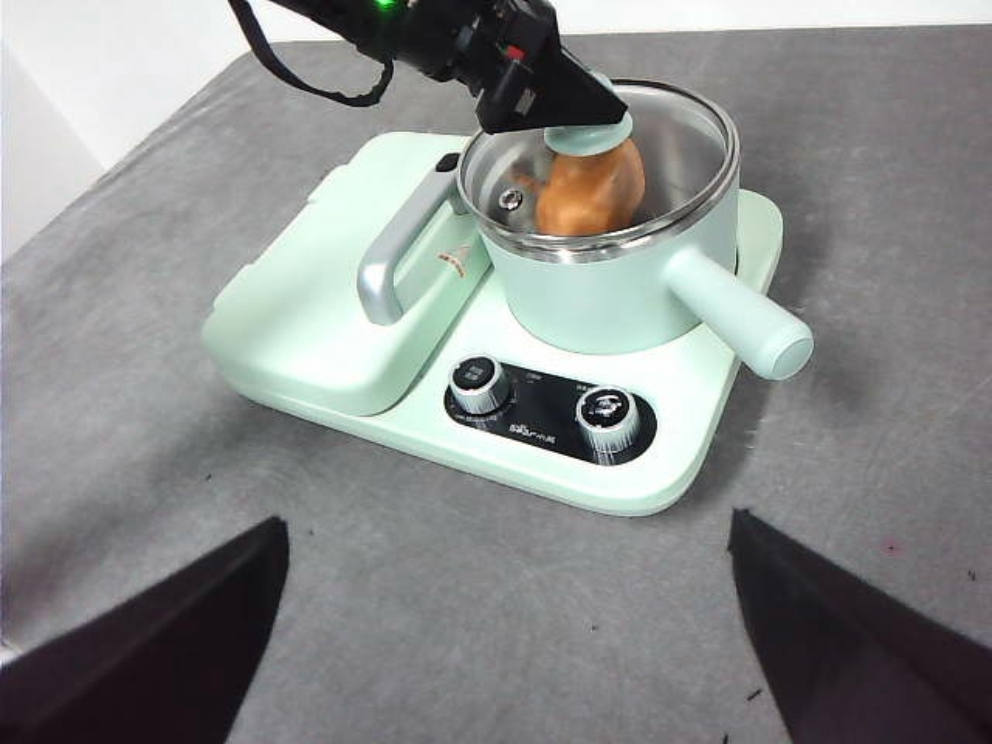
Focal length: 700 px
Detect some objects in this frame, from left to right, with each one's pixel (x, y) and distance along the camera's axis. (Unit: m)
mint green electric cooker: [413, 303], 0.456 m
brown potato: [589, 194], 0.411 m
mint green cooking pot: [647, 284], 0.380 m

